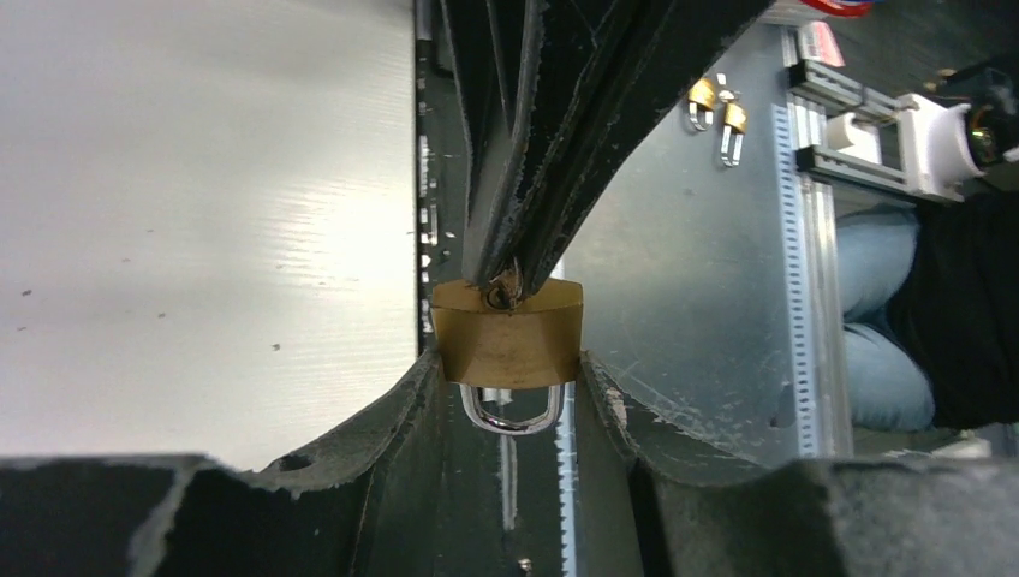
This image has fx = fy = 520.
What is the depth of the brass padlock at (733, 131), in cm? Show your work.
Actual span ≈ 7.3 cm
Edges: (731, 166), (736, 103)
Span in the image = √((736 - 731)² + (166 - 103)²) = 63 px
Depth = focal length · actual span / span in the image = 520 · 7.3 / 63 = 60.3 cm
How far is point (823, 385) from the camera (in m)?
0.65
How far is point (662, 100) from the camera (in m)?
0.08
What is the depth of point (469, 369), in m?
0.13
